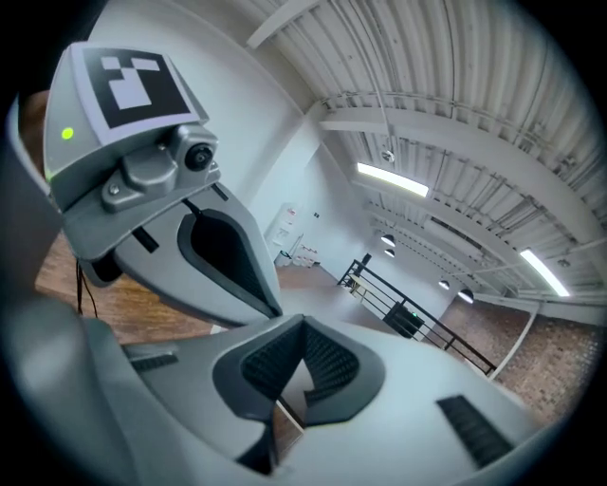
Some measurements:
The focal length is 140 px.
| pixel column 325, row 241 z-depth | 15.0 feet |
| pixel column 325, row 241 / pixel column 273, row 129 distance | 11.3 feet |
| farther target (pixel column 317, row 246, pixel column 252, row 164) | Pixel column 317, row 246 |
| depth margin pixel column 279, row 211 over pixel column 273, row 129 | 2.9 feet |
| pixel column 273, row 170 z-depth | 6.8 feet |
